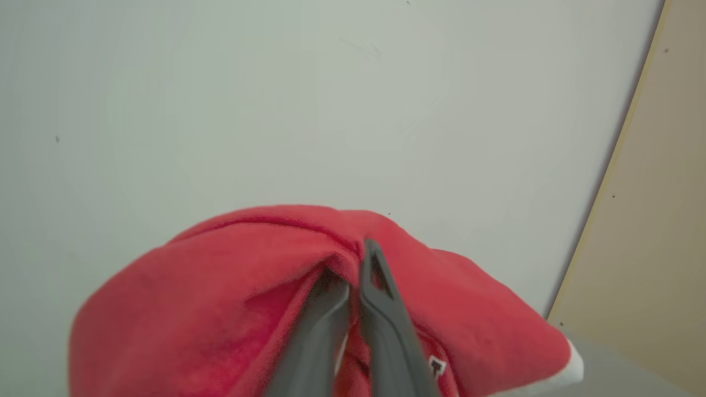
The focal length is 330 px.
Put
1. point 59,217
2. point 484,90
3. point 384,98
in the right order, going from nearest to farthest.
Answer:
point 59,217 → point 384,98 → point 484,90

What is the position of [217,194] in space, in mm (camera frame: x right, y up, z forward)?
(-212, 6, 505)

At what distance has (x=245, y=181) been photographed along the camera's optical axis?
521 millimetres

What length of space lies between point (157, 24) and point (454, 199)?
0.610 meters

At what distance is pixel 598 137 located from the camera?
2.627ft

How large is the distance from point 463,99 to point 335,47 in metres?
0.291

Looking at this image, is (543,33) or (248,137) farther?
(543,33)

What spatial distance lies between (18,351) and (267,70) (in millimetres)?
544

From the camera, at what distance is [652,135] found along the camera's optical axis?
703 millimetres

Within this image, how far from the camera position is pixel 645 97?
28.13 inches

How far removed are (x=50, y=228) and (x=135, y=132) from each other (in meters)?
0.170

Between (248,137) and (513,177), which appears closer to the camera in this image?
(248,137)

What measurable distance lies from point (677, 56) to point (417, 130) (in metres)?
0.590

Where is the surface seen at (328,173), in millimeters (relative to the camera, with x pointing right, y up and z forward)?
(-45, 44, 582)

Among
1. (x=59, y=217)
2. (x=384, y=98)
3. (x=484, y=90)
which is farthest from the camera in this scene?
(x=484, y=90)

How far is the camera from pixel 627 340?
71.0 cm

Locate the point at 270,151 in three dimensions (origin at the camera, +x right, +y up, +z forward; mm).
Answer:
(-134, 74, 530)

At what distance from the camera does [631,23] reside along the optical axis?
73.2 centimetres

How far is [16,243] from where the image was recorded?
15.90 inches

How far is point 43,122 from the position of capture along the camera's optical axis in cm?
39.7

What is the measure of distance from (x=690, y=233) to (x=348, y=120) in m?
0.770

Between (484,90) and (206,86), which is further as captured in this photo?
(484,90)

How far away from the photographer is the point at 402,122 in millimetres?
625
